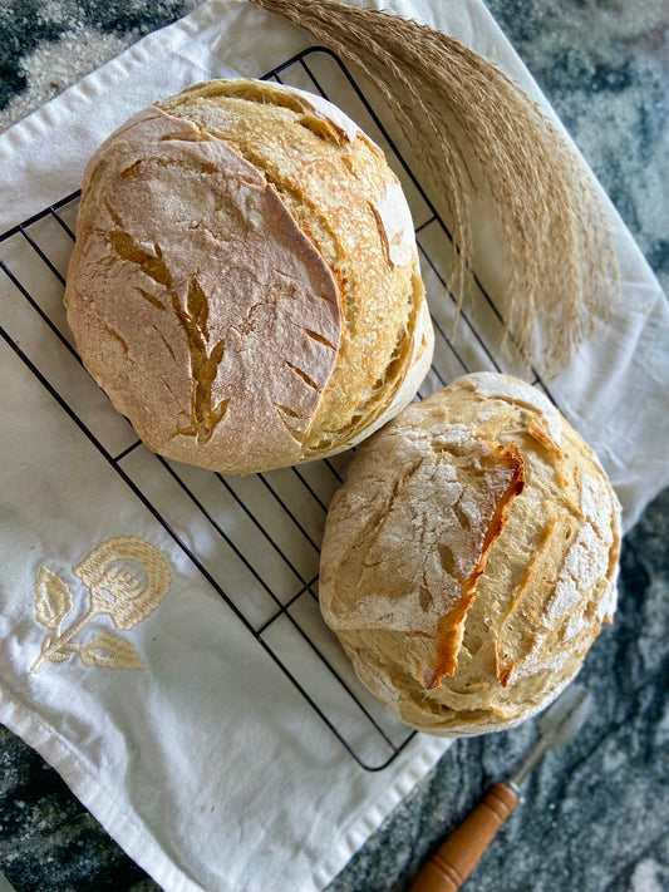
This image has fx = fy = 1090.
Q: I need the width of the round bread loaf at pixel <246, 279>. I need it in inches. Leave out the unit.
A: 8.7
